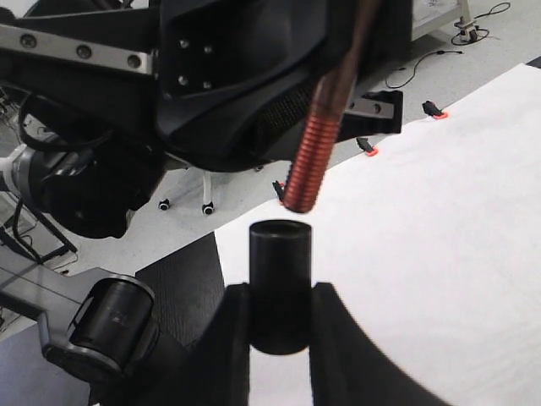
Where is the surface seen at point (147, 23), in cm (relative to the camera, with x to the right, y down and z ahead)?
(-4.4, -5.5, 14.3)

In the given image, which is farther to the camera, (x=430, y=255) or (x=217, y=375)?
(x=430, y=255)

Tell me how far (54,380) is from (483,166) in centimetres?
67.8

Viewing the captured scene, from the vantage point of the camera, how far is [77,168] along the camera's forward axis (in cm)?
23.5

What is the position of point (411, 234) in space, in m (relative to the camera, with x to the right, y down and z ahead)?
(0.168, 0.062, 0.521)

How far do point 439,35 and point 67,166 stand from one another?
8.313 feet

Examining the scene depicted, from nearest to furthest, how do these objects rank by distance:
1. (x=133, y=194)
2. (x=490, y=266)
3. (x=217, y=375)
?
(x=217, y=375) < (x=133, y=194) < (x=490, y=266)

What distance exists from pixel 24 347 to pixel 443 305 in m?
0.679

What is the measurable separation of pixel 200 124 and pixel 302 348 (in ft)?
0.234

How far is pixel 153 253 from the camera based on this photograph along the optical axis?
226.0 cm

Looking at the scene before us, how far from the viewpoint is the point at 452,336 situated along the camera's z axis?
406mm

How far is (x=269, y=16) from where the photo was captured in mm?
113

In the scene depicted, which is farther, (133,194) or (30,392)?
(30,392)

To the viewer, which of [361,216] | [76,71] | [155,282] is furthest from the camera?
[155,282]

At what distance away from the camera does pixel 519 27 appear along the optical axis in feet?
6.792

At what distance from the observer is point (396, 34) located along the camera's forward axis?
0.331 feet

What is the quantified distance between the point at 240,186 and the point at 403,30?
7.519 ft

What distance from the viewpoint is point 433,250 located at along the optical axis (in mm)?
489

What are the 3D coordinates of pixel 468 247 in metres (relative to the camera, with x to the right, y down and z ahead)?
(0.216, 0.070, 0.471)

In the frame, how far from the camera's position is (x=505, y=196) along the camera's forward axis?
0.500 m

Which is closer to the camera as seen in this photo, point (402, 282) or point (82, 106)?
point (82, 106)

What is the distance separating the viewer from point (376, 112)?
15.4cm

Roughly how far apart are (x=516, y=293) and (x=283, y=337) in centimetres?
38.7
